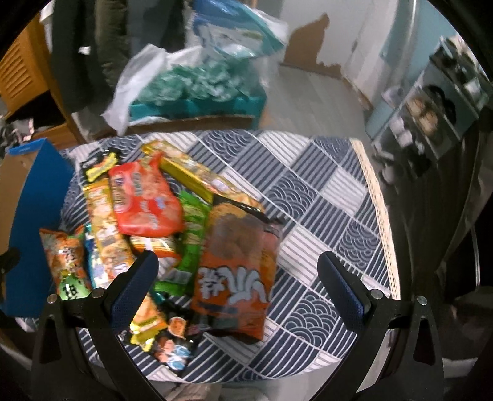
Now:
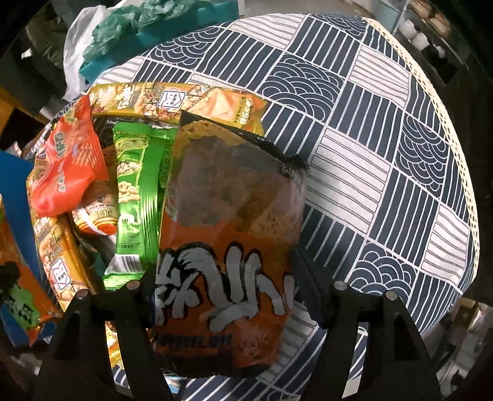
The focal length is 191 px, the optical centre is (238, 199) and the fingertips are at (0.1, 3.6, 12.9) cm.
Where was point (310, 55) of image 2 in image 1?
[303, 174]
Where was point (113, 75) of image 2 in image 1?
[170, 139]
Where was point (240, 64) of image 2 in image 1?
[259, 171]
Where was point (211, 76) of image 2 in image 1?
[239, 174]
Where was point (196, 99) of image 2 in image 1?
[234, 193]
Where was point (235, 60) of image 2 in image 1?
[256, 167]
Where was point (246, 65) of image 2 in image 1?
[262, 173]
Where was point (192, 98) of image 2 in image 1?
[232, 191]
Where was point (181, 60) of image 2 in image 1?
[223, 153]
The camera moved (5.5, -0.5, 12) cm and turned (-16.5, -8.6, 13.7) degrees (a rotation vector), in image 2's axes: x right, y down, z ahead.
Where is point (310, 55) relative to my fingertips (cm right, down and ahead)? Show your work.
Match in image 1: (303, 174)
Lens distortion: too large to triangulate
Estimated depth ~ 15.5 cm
Right of the camera ~ 7.9 cm
Down from the camera ~ -15.9 cm
From the fingertips = (right, down, depth) - fingertips = (7.9, -15.9, 15.5) - (0.1, 3.6, 12.9) = (7.8, -19.5, 2.6) cm
Between the fingers? no
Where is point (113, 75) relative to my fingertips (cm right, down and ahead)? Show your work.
Match in image 1: (170, 139)
Lens distortion: too large to triangulate
Estimated depth ~ 16.7 cm
Right of the camera ~ -16.3 cm
Down from the camera ~ -16.2 cm
From the fingertips = (right, down, depth) - fingertips = (-16.3, -16.2, 16.7) - (0.1, 3.6, 12.9) = (-16.4, -19.8, 3.8) cm
Between the fingers? no
